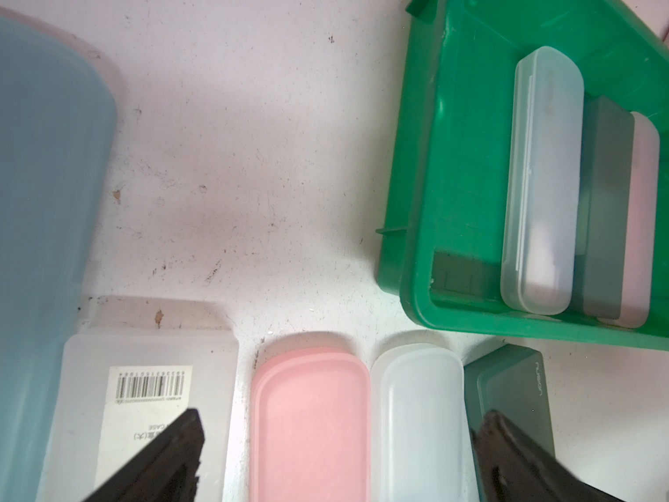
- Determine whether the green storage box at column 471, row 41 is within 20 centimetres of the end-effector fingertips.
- No.
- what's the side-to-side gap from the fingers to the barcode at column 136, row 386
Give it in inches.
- Close to 3.6 inches to the left.
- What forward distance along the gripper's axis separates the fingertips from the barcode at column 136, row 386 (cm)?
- 3.2 centimetres or so.
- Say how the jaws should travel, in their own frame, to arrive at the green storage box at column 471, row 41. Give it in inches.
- You'd move 4.3 inches to the right, 5.1 inches up and 9.1 inches forward.
